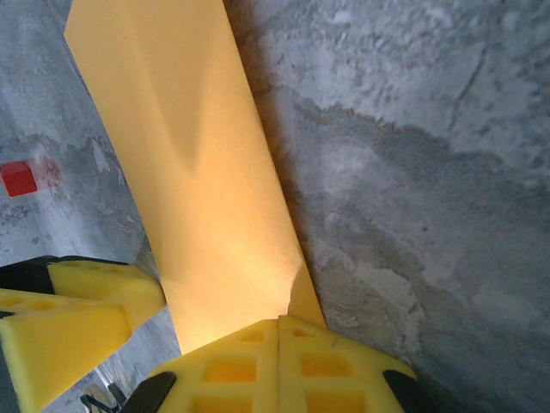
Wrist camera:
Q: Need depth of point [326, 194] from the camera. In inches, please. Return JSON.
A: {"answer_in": 2.7}
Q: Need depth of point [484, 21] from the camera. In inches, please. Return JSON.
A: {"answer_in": 1.6}
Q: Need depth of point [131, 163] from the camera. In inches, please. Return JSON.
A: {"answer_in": 5.3}
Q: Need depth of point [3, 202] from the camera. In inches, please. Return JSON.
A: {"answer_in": 22.4}
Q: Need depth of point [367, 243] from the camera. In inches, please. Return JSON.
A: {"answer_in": 2.5}
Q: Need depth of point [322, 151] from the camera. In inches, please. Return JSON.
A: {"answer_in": 2.5}
